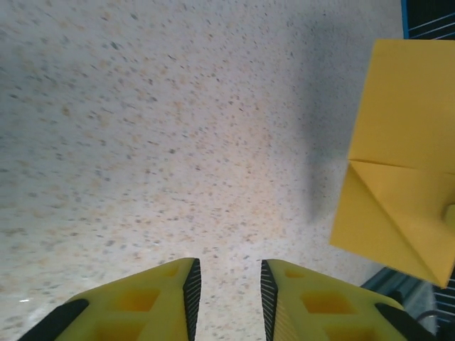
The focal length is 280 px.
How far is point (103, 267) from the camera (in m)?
0.16
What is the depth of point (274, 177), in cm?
26.4
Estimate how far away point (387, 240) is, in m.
0.24
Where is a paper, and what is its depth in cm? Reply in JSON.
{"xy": [405, 177], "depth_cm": 22.3}
